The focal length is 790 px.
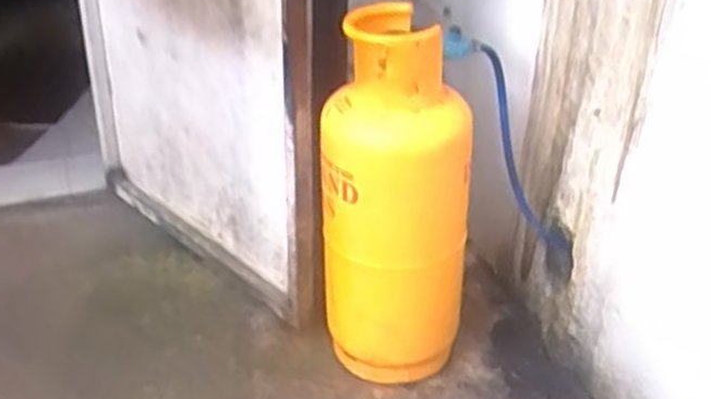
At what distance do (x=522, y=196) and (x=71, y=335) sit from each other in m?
1.33

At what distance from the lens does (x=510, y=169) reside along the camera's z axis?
2018mm

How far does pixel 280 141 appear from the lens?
75.42 inches

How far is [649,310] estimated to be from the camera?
5.611 feet

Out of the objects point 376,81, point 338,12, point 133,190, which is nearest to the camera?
point 376,81

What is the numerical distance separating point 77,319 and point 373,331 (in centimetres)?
98.7

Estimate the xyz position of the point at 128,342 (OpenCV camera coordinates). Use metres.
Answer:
(-0.632, 0.398, 2.188)

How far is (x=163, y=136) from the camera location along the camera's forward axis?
251.9 centimetres

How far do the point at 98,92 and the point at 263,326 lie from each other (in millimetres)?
1120

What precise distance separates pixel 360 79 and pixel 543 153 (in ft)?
1.67

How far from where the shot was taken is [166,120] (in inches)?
97.21

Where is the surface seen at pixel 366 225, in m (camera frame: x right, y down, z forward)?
(0.025, 0.057, 1.764)

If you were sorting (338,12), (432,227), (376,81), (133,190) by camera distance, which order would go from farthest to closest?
(133,190)
(338,12)
(376,81)
(432,227)

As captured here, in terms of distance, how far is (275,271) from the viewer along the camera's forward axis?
7.135ft

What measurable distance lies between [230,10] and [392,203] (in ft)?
2.35

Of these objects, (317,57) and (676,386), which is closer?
(676,386)

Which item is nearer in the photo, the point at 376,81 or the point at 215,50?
the point at 376,81

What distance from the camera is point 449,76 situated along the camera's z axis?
195.5 cm

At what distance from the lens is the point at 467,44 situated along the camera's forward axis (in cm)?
180.3

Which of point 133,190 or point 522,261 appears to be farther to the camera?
point 133,190

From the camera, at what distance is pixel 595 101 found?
176.8 centimetres

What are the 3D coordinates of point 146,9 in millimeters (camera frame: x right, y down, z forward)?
(-624, -569, 2338)

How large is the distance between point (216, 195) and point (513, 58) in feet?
3.08
